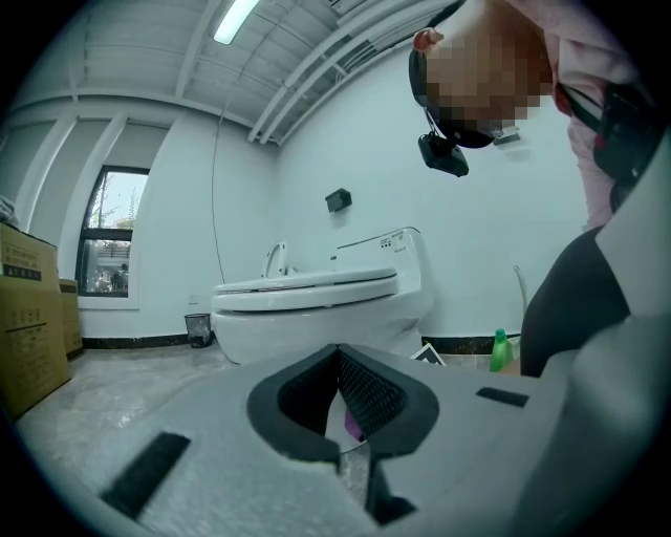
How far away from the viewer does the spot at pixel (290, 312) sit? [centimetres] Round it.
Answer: Along the camera's viewing axis, the spot at pixel (290, 312) is 21 cm out.
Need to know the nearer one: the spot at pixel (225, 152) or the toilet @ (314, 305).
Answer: Checking the spot at pixel (225, 152) against the toilet @ (314, 305), the one with less depth is the toilet @ (314, 305).
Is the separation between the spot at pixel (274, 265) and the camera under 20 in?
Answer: no
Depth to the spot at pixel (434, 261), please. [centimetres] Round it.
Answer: The spot at pixel (434, 261) appears at a camera distance of 76 cm.
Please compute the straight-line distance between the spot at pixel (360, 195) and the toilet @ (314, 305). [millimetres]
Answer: Between the spot at pixel (360, 195) and the toilet @ (314, 305), the distance is 1067 mm.
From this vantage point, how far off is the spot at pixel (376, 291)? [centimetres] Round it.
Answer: The depth of the spot at pixel (376, 291) is 28 cm.
